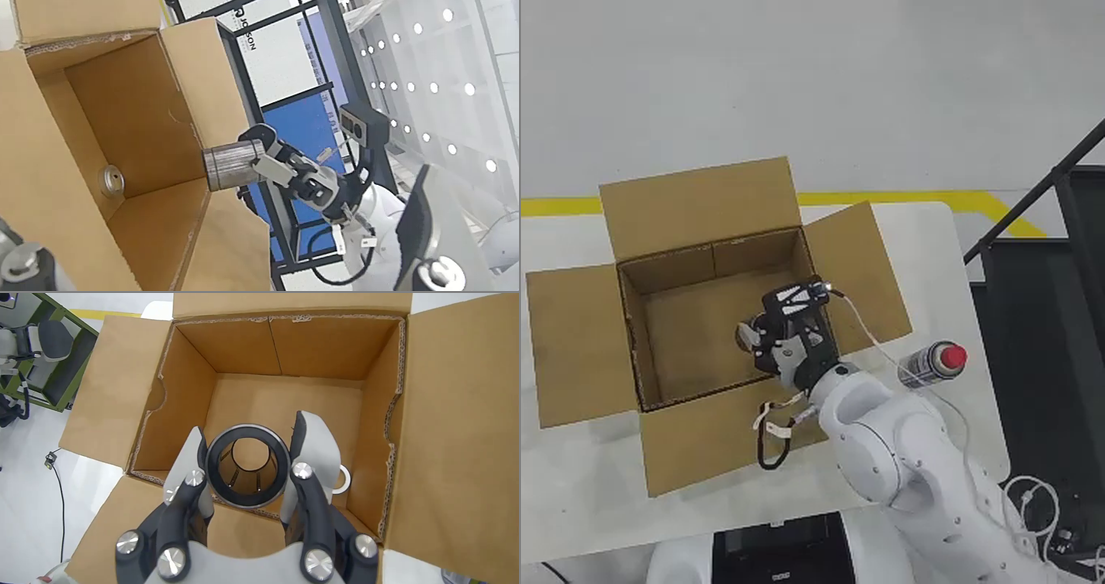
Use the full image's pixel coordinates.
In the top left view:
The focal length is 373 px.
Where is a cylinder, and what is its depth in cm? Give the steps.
Position in the image: (225, 164)
Endpoints: (206, 170), (259, 160)
Size in the image = √((259 - 206)² + (170 - 160)²) = 54 px
True size ≈ 6.0 cm
Distance from the camera = focal length · true size / size in the image = 373 · 6.0 / 54 = 41.4 cm
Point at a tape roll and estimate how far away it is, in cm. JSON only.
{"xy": [111, 182], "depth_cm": 55.0}
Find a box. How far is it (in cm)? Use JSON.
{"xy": [78, 127], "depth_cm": 52.6}
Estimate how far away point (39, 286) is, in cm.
7.7
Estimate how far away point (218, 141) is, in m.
0.584
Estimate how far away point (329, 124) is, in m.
3.243
